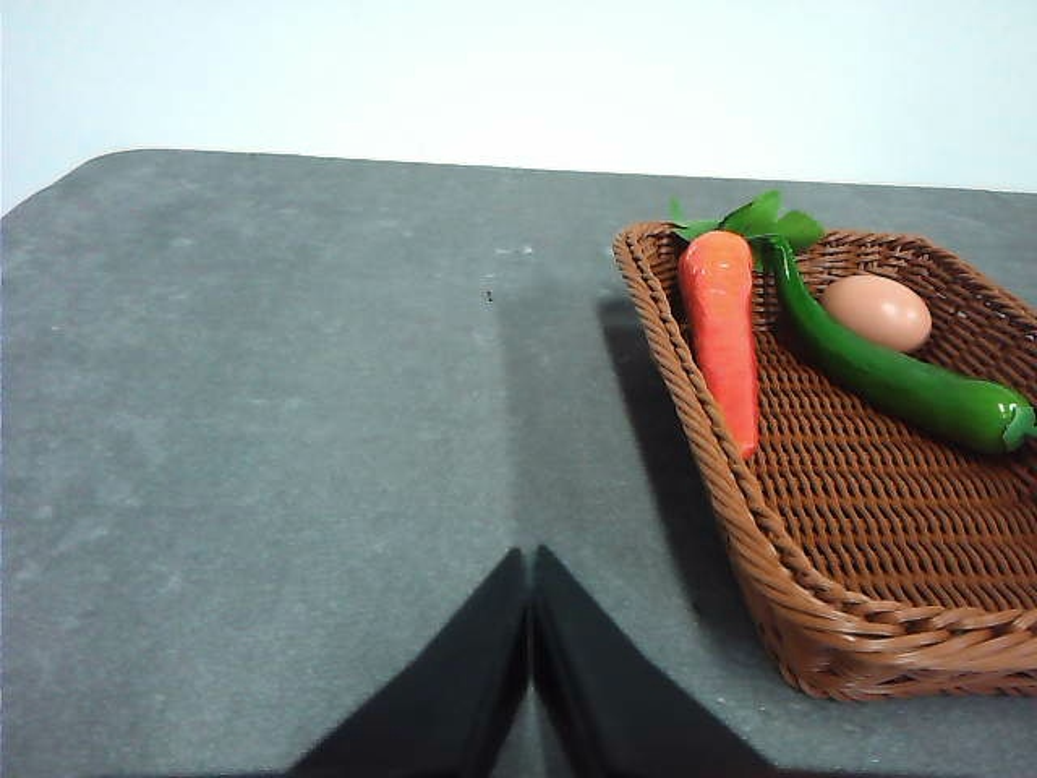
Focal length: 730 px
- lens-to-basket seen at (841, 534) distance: 297 mm
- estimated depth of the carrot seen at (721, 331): 352 mm
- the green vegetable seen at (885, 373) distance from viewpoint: 360 mm
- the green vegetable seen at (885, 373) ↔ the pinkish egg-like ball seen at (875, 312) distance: 50 mm
